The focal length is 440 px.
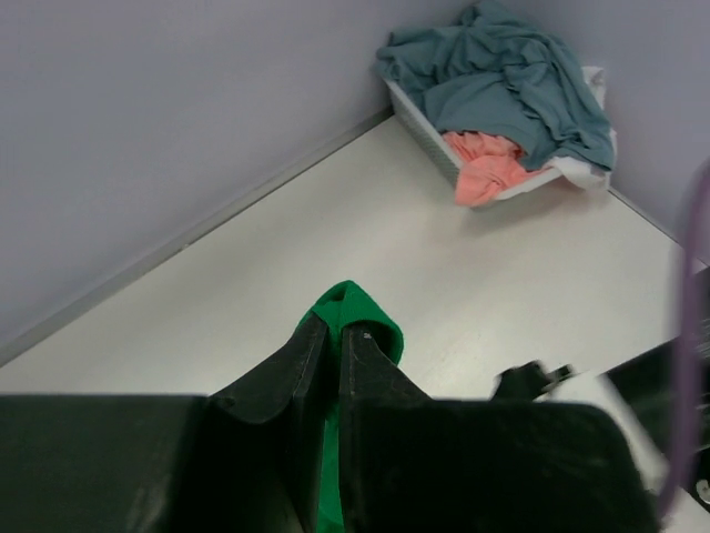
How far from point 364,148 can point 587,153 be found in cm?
37.4

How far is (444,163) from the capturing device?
723 mm

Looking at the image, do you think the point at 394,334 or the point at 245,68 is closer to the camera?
the point at 394,334

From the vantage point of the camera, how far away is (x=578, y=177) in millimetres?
665

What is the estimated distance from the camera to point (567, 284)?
2.295 feet

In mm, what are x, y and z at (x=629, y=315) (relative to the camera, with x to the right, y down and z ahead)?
(441, 68, 679)

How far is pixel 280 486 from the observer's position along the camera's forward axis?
0.212 ft

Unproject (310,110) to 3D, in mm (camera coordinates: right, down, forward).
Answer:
(-69, -273, 728)

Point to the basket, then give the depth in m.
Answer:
[422,122], 0.699 m

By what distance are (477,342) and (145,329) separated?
0.497 meters

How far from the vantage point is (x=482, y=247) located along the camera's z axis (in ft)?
2.382

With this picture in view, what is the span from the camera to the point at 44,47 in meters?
0.414

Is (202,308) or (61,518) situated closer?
(61,518)

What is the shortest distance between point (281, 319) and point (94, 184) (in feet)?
1.011

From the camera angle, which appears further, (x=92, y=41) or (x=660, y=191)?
(x=660, y=191)

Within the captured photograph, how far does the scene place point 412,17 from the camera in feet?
2.401

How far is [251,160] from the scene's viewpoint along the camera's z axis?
2.361 feet

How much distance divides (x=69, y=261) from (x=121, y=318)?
108mm
